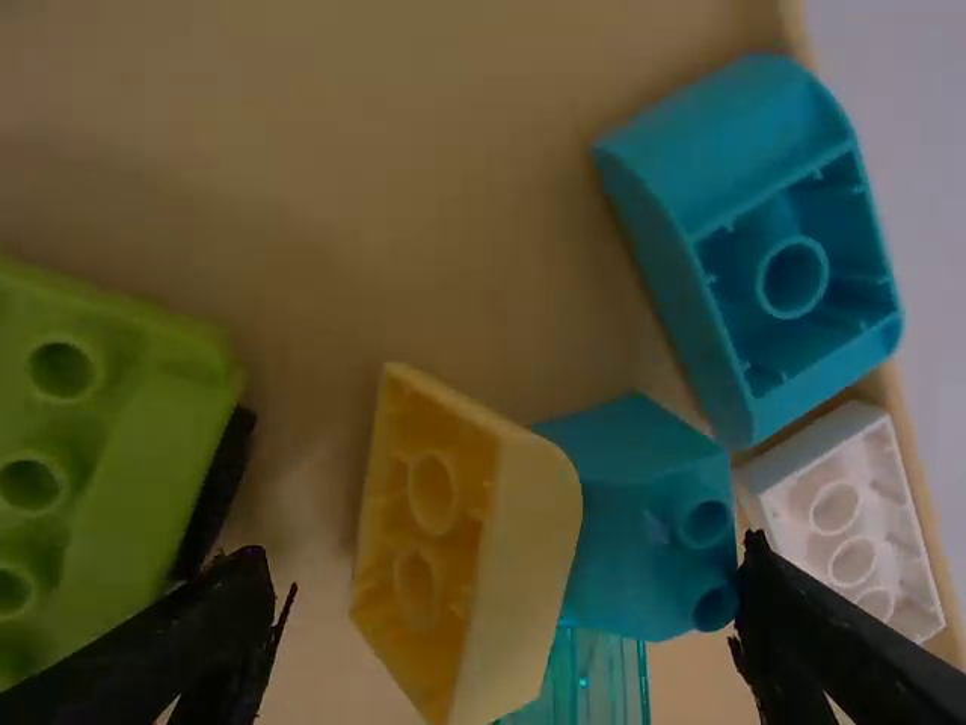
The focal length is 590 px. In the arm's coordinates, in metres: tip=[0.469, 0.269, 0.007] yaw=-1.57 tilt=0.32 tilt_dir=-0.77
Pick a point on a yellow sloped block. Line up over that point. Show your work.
Yellow sloped block: at (468, 558)
Going straight down, the gripper lands at: (498, 582)
Offset right in the image ≈ -0.006 m
Offset up in the image ≈ 0.012 m
Image right, in the arm's axes = (cos(yaw), sin(yaw)) = (cos(-1.57), sin(-1.57)) = (0.001, -1.000)
Image up, in the arm's axes = (-sin(yaw), cos(yaw)) = (1.000, 0.001)
Move = offset right × image right + offset up × image up = -0.006 × (0.001, -1.000) + 0.012 × (1.000, 0.001) = (0.012, 0.006) m
New position = tip + move = (0.469, 0.269) + (0.012, 0.006) = (0.481, 0.275) m
Length of the move = √(0.012² + 0.006²) = 0.013 m
Lined up to begin with (within 0.02 m)? 0.013 < 0.02, so yes
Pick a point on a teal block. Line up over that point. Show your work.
Teal block: at (649, 520)
Going straight down, the gripper lands at: (498, 582)
Offset right in the image ≈ 0.022 m
Offset up in the image ≈ 0.013 m
Image right, in the arm's axes = (cos(yaw), sin(yaw)) = (cos(-1.57), sin(-1.57)) = (0.001, -1.000)
Image up, in the arm's axes = (-sin(yaw), cos(yaw)) = (1.000, 0.001)
Move = offset right × image right + offset up × image up = 0.022 × (0.001, -1.000) + 0.013 × (1.000, 0.001) = (0.013, -0.022) m
New position = tip + move = (0.469, 0.269) + (0.013, -0.022) = (0.482, 0.247) m
Length of the move = √(0.013² + (-0.022)²) = 0.026 m
Lined up to begin with (within 0.02 m)? 0.026 ≥ 0.02, so no
